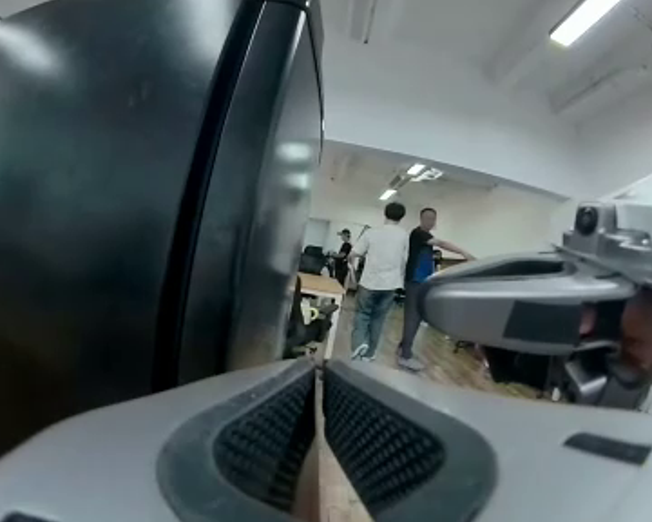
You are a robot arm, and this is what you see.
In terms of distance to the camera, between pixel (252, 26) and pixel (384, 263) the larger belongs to pixel (384, 263).
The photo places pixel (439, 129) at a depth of 266 cm.
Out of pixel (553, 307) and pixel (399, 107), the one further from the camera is pixel (399, 107).
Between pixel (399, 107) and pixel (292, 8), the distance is 303 cm.
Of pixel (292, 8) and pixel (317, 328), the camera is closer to pixel (292, 8).
